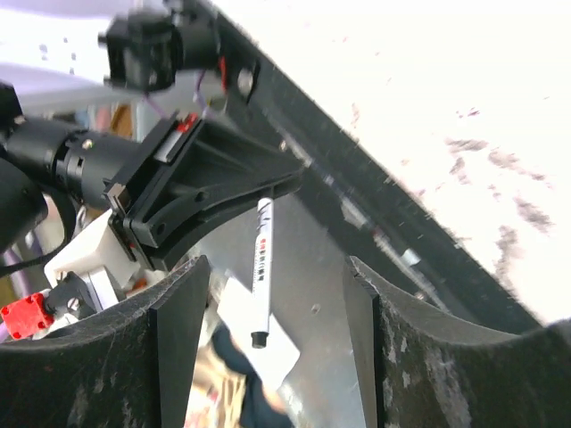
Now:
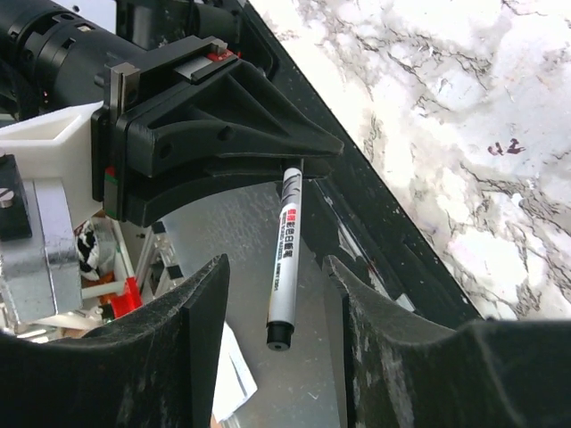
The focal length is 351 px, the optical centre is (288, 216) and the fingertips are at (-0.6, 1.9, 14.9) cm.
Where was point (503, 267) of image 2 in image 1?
[482, 211]
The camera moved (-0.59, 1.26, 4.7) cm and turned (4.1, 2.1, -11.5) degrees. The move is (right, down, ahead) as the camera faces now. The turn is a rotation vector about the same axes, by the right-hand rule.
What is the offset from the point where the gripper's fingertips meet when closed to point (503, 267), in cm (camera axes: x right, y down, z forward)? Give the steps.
Match in image 1: (482, 211)
Lens distortion: small
With the camera's turn undone = (482, 211) rotated by (-4.1, -2.1, 11.5) degrees = (461, 273)
Parallax in x = 461 - 503 = -42 px
Pixels from centre = 461 - 288 = 173 px
Depth = (focal length · move right - pixels from centre · move ahead) / parallax = (351 · (-0.59) - 173 · 4.7) / (-42) = (-207.09 - 813.1) / (-42) = -1020.19 / (-42) = 24.3 cm
Right of the camera ≈ 15.1 cm
Down from the camera ≈ 3.5 cm
Offset = (right, down, depth) - fingertips = (15.1, 3.5, 24.3) - (-0.6, 1.9, 14.9) = (15.7, 1.6, 9.4) cm
Between the fingers? no
